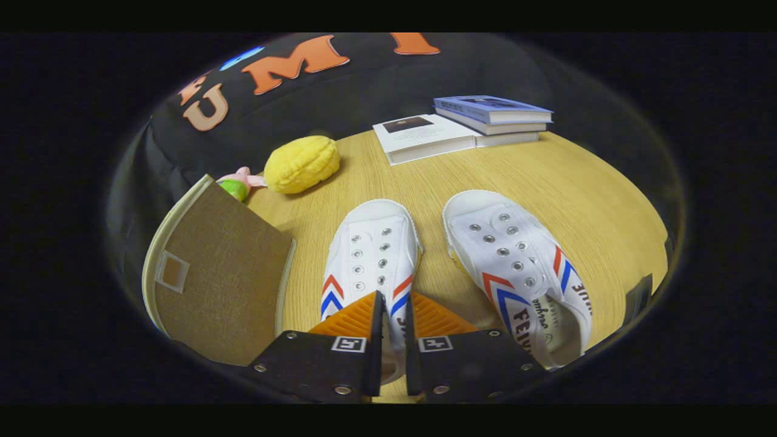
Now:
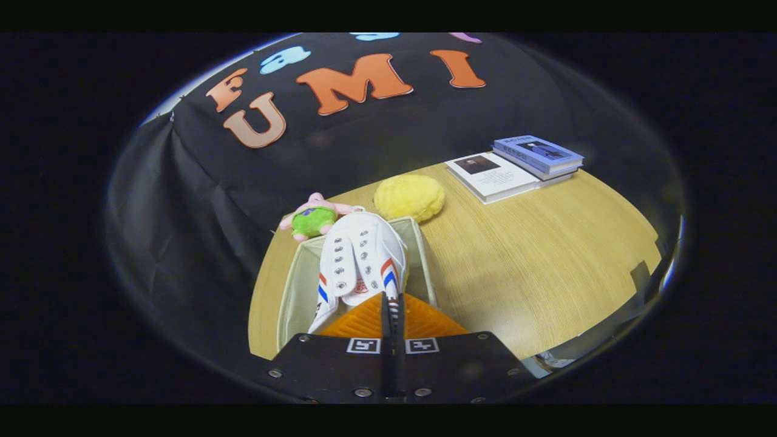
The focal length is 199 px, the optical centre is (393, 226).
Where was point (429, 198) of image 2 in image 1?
[303, 157]
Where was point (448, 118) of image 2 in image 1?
[388, 81]
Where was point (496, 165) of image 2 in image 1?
[429, 123]
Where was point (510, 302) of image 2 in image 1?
hidden
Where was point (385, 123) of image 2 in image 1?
[317, 92]
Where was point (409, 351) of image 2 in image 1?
on the gripper
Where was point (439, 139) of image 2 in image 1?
[378, 105]
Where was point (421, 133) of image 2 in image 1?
[357, 99]
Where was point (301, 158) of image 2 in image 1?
[241, 136]
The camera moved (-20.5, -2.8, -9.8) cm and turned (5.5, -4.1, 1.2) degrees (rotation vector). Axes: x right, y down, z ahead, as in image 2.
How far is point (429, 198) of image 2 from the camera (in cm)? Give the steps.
Same point in image 1: (303, 157)
Lens distortion: too large to triangulate
Depth ≈ 41.4 cm
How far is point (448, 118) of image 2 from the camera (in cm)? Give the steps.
Same point in image 1: (388, 81)
Lens distortion: too large to triangulate
Depth ≈ 65.3 cm
